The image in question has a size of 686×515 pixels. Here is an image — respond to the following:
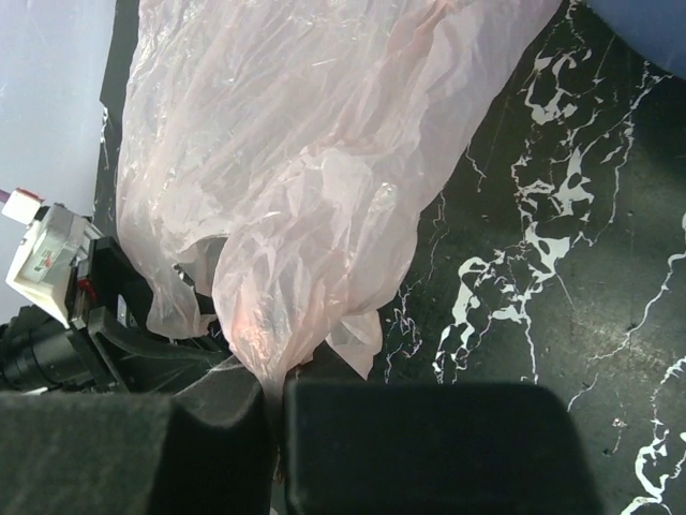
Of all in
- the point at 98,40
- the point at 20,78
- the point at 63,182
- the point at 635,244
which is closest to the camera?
the point at 635,244

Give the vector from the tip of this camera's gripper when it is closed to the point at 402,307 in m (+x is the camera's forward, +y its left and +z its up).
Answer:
(0.218, -0.063, -0.020)

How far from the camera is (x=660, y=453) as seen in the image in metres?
0.270

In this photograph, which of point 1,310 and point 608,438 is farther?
point 1,310

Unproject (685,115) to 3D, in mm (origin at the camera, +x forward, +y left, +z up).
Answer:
(251, -177, 74)

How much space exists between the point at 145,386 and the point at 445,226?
0.807ft

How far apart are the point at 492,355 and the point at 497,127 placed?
153 mm

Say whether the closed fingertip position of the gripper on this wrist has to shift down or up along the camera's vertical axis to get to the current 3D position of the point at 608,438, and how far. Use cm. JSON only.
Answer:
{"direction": "down", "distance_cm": 8.9}

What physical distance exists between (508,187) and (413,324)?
123mm

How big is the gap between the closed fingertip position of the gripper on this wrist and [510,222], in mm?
209

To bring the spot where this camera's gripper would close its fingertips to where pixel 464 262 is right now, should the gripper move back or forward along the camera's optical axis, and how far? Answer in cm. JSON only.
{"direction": "forward", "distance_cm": 18.4}

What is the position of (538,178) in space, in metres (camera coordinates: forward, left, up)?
(0.297, -0.121, 0.049)

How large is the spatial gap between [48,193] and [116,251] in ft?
1.369

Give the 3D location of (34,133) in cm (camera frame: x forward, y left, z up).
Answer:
(62.3, 43.3, 17.4)

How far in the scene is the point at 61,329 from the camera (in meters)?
0.311

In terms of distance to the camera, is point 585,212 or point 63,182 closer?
point 585,212

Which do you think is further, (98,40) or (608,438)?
(98,40)

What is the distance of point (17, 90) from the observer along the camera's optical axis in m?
0.587

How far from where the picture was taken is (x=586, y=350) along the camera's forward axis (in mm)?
289

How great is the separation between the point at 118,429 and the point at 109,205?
0.706 meters

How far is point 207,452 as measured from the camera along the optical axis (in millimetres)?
44

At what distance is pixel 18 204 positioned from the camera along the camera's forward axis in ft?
0.961

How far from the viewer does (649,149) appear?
26.2cm

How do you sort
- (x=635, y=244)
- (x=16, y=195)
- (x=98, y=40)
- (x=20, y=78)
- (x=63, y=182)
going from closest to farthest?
1. (x=635, y=244)
2. (x=16, y=195)
3. (x=20, y=78)
4. (x=98, y=40)
5. (x=63, y=182)

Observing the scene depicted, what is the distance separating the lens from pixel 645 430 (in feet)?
0.898

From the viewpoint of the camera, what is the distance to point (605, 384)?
284 mm
